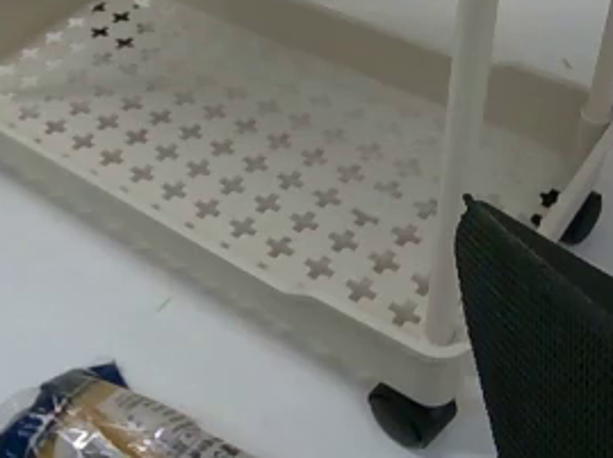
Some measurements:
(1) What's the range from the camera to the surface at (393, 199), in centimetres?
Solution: 50 cm or so.
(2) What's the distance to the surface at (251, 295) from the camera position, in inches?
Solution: It's 18 in away.
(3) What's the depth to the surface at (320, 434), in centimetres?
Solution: Estimated at 45 cm.
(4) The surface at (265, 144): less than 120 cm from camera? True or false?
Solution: True.
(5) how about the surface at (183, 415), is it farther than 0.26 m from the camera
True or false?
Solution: True.
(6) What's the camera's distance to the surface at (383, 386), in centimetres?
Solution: Maybe 44 cm.
